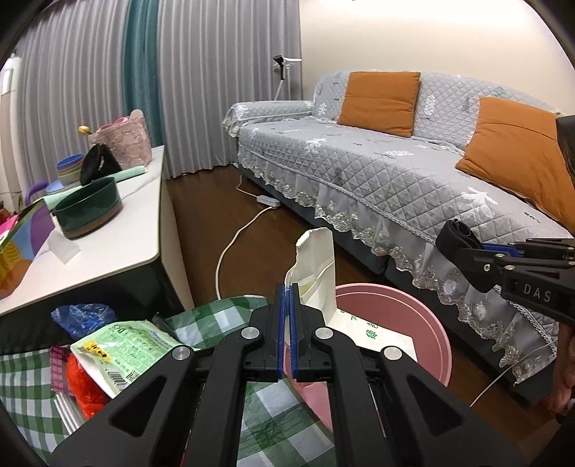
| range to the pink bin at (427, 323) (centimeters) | 27.8 |
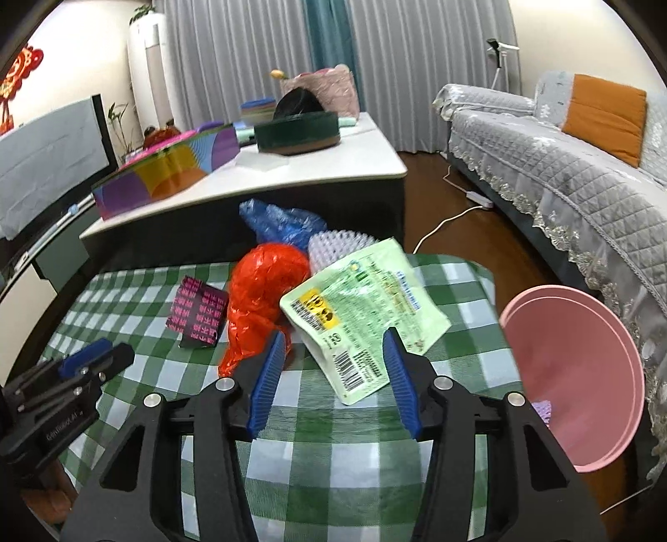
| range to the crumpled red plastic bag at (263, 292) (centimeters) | 18.7 |
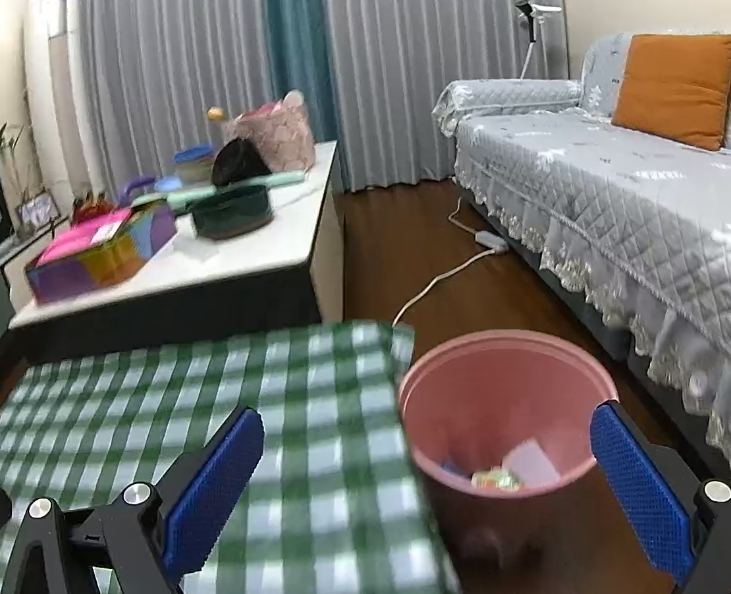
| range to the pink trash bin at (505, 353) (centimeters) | 51.0 |
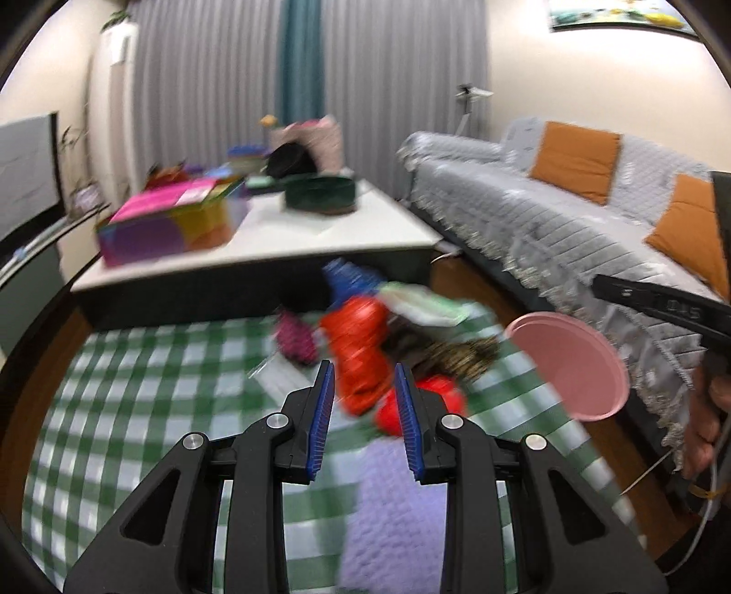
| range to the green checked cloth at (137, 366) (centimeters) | 28.1 |
